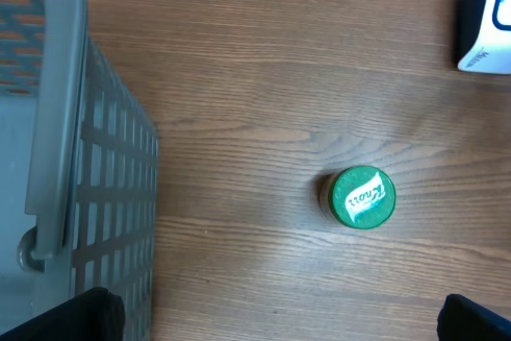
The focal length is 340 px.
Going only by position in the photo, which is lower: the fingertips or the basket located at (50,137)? The fingertips.
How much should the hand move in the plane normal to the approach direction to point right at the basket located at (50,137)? Left by 9.9cm, up by 2.7cm.
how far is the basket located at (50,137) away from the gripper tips Roughly 12.5cm.
